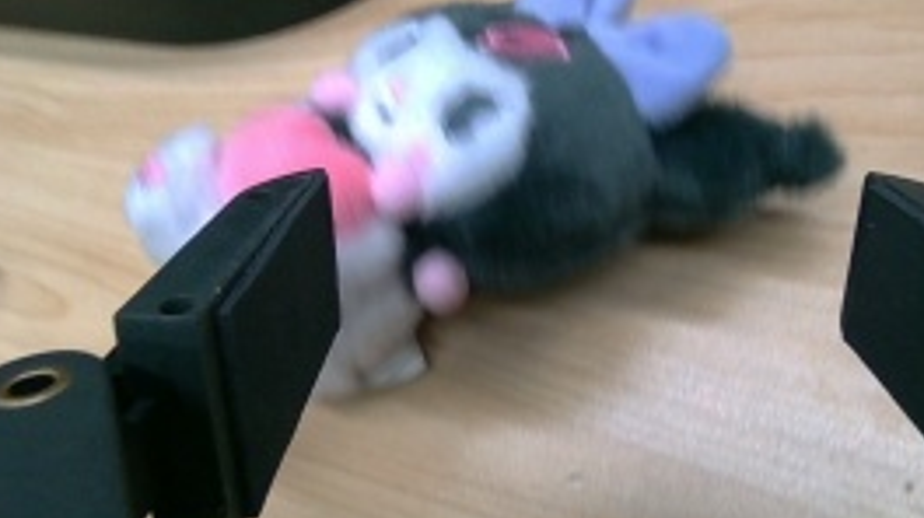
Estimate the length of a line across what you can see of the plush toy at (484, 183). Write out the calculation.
True span ≈ 6.0 cm
Edge pixels: (405, 20), (535, 288)
Apparent span = sqrt((535 - 405)^2 + (288 - 20)^2) = 298 px
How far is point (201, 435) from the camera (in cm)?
6.8
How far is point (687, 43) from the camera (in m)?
0.165
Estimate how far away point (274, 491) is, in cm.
14.9
